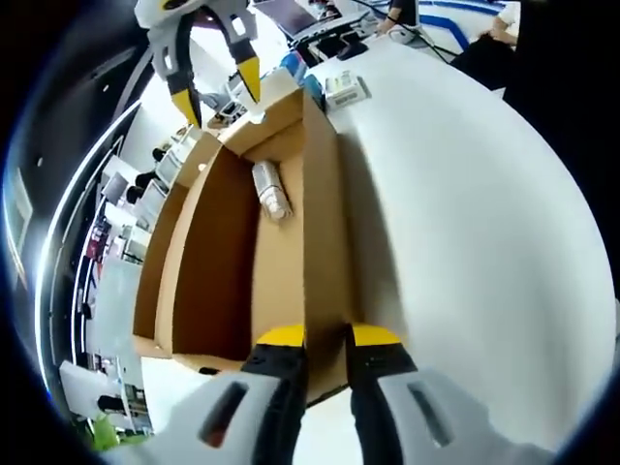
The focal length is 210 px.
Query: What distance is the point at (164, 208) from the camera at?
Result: Estimated at 0.30 m.
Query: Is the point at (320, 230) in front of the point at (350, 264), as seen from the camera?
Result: yes
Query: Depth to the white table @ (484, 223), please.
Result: Approximately 0.13 m.
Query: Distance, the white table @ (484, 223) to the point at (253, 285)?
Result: Roughly 0.26 m in a straight line.
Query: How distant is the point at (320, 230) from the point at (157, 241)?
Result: About 0.33 m apart.
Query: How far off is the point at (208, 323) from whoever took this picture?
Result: Maybe 0.19 m.
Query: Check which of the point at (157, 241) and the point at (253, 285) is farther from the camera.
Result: The point at (157, 241) is further away.
